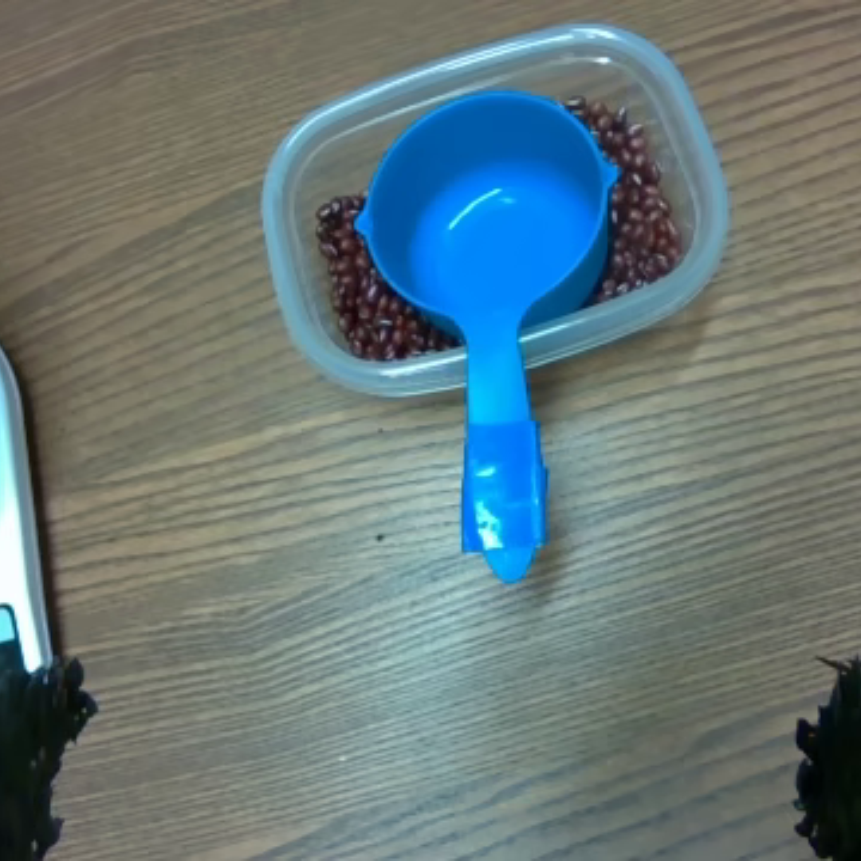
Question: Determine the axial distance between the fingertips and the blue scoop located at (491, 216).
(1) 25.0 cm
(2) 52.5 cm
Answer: 1

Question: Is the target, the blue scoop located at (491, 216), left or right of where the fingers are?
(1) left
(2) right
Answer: 2

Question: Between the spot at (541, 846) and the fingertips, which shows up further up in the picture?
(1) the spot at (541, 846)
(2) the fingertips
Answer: 2

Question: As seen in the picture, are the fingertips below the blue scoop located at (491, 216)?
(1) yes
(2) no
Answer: 1

